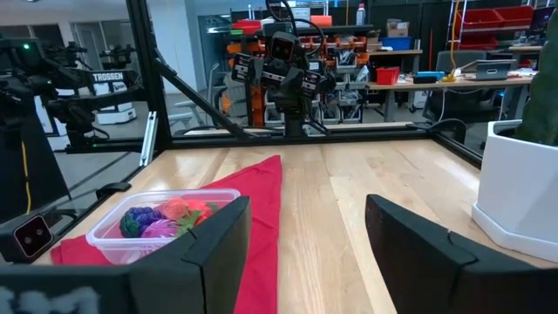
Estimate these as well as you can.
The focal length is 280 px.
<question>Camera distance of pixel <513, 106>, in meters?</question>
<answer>2.626</answer>
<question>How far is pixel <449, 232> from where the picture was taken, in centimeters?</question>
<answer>7.3</answer>
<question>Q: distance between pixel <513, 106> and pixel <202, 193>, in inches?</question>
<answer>127.7</answer>
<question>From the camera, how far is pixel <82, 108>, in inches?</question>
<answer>26.5</answer>
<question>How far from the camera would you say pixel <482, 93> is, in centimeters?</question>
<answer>267.3</answer>
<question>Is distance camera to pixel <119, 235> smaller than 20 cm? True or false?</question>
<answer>false</answer>
